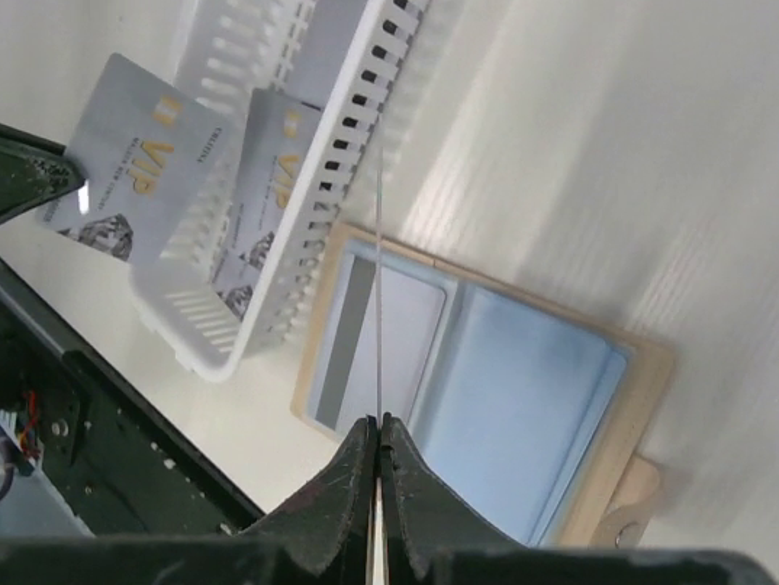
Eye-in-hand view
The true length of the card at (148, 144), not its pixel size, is 8.2 cm.
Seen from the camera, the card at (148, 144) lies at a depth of 24.5 cm.
